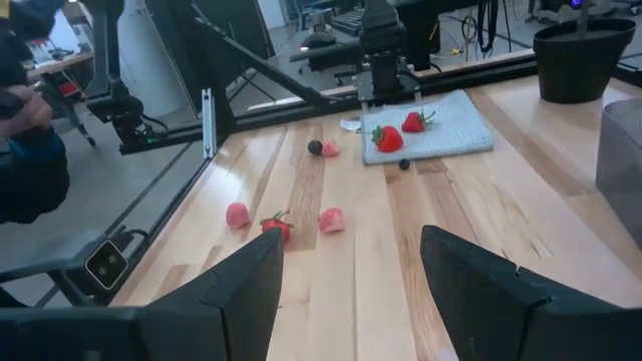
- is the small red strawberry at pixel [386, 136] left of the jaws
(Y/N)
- N
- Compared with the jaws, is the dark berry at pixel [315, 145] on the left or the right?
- left
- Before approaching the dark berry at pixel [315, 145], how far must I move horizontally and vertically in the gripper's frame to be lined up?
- 0.021 metres left / 0.078 metres down
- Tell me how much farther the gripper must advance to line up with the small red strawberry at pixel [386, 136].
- 0.368 metres
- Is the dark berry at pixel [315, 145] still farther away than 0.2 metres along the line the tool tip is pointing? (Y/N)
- Y
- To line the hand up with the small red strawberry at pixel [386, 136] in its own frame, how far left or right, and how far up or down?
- 0.082 metres right / 0.049 metres down
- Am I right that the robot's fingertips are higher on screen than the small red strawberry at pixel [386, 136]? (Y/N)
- N
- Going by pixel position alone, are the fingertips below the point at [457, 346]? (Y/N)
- N
